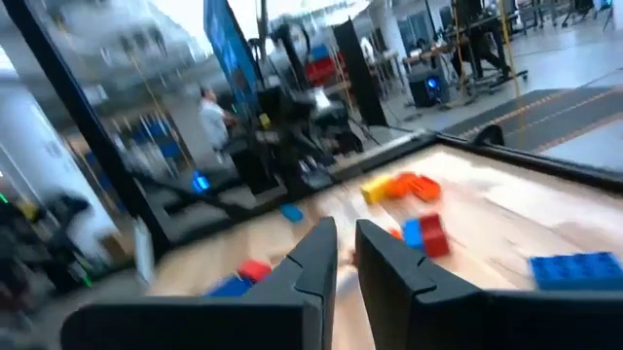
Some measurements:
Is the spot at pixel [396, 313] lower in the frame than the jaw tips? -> yes
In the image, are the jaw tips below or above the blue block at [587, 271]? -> above
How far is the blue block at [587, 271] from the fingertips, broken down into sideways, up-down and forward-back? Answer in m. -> 0.220 right, 0.115 down and 0.128 forward
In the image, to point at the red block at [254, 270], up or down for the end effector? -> down
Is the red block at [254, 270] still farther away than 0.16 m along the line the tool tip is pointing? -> yes
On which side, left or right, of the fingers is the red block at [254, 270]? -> left
